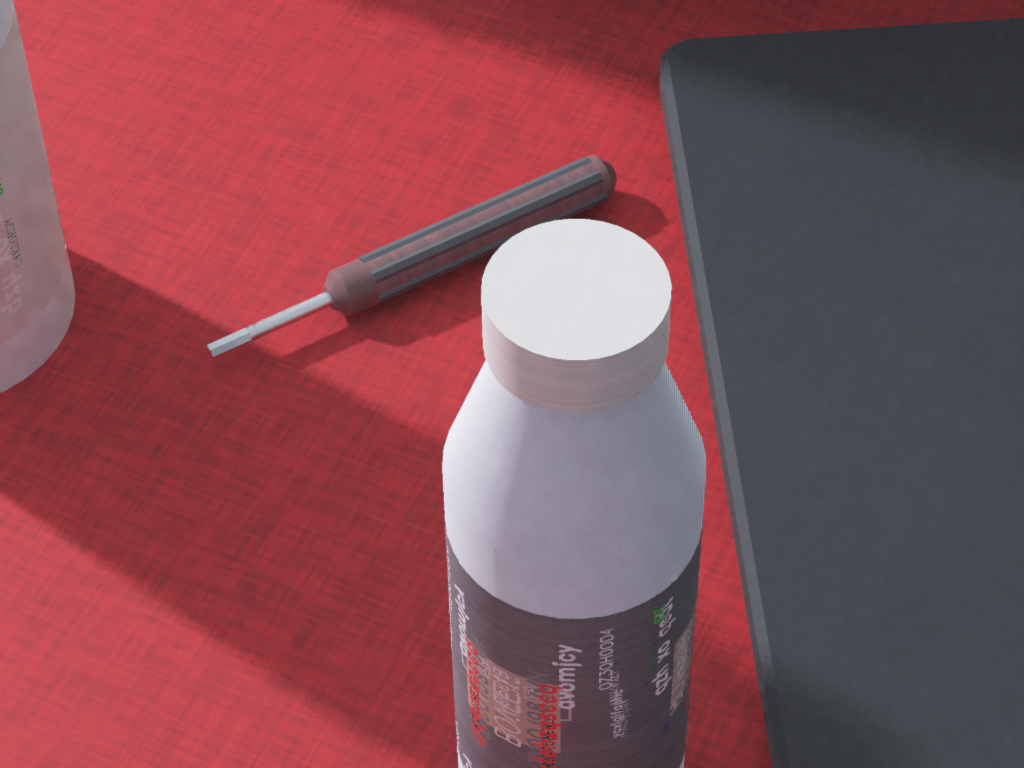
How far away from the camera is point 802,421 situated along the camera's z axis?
55.2 cm

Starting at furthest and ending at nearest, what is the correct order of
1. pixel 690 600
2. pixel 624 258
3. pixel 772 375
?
pixel 772 375 > pixel 690 600 > pixel 624 258

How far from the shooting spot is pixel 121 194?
2.021 feet

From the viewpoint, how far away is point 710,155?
0.605m

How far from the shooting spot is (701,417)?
1.866 feet

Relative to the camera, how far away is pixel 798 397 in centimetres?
55.7

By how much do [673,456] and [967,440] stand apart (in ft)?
0.491

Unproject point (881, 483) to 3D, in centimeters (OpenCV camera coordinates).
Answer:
(7.9, 2.1, 54.1)

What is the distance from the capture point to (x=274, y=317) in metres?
0.579

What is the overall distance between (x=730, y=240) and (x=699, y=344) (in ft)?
0.085

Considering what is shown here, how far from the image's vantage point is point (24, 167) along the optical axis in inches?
21.38

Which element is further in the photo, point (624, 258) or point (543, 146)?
point (543, 146)

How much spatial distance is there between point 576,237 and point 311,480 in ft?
0.553

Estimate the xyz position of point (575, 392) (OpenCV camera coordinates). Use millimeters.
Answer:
(10, 1, 395)

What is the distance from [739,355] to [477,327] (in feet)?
0.207

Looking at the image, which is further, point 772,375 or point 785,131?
point 785,131

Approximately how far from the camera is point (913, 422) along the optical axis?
1.810 feet

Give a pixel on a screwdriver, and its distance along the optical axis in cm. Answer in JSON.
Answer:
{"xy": [444, 246], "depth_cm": 58.8}
